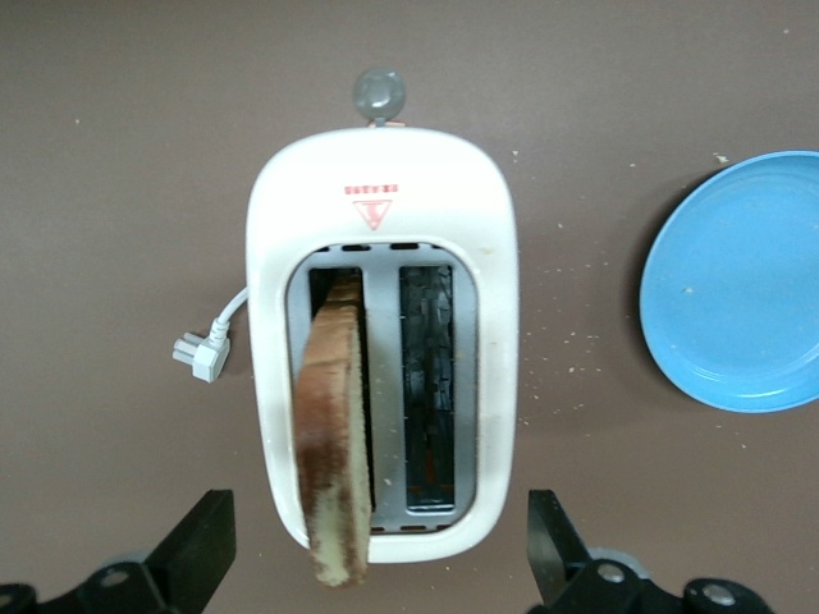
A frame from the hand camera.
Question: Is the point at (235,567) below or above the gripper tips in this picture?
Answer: below

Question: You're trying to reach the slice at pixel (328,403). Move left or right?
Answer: left

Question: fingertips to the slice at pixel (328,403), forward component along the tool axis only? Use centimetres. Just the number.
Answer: 0.7

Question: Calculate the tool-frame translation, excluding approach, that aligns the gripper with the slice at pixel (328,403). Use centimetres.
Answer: 1.9 left, 3.1 up

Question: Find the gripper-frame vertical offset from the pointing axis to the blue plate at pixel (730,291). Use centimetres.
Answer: 5.9 up

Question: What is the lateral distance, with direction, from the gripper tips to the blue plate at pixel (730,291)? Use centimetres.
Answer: 25.6 right

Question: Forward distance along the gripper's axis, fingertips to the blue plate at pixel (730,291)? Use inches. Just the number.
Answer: 8.9

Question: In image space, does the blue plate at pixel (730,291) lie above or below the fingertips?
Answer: above

